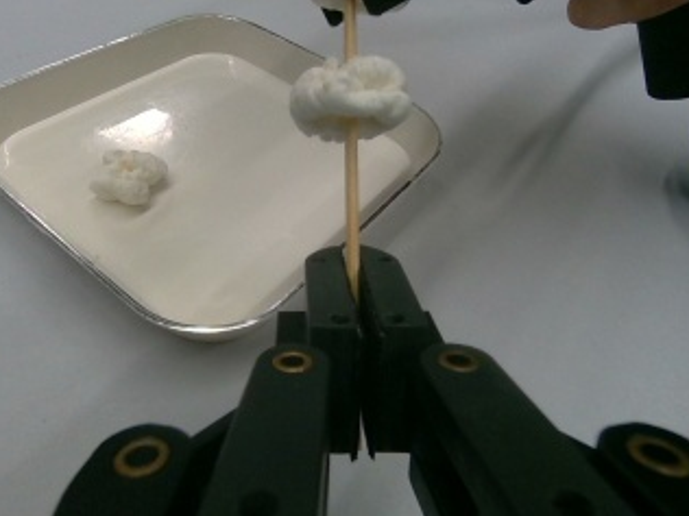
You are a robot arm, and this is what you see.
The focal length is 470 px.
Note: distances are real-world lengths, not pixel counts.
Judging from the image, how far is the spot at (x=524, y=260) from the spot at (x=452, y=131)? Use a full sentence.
The 3D distance between the spot at (x=524, y=260) and the spot at (x=452, y=131) comes to 3.2 inches.
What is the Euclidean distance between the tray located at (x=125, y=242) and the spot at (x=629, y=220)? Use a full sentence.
The tray located at (x=125, y=242) and the spot at (x=629, y=220) sit about 8.2 inches from each other.
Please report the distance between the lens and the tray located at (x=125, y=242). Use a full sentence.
From where the picture was taken, the tray located at (x=125, y=242) is about 6.3 inches away.
